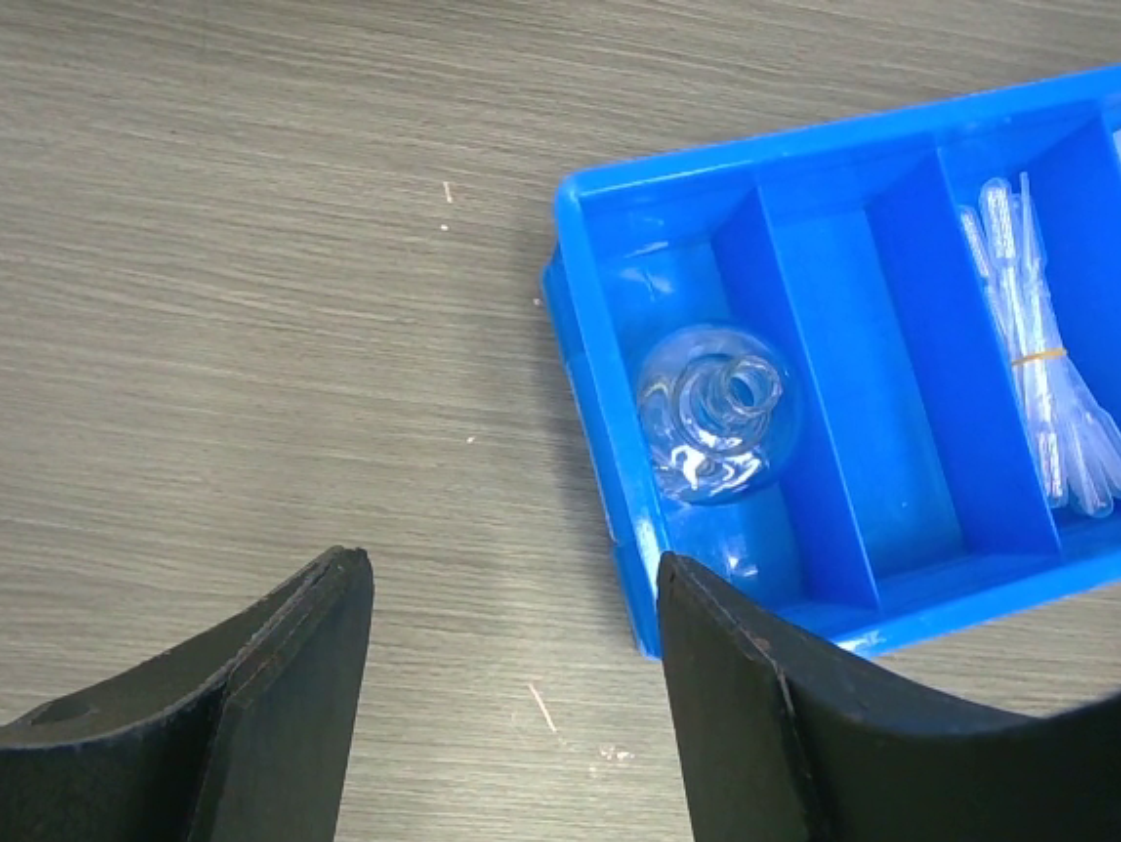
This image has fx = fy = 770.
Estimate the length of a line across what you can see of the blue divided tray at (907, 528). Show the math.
True span ≈ 19.6 cm
Opposite edges: (838, 123), (937, 633)
Span in pixels = sqrt((937 - 838)^2 + (633 - 123)^2) = 520 px
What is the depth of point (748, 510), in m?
0.357
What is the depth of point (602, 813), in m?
0.342
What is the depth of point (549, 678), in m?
0.346
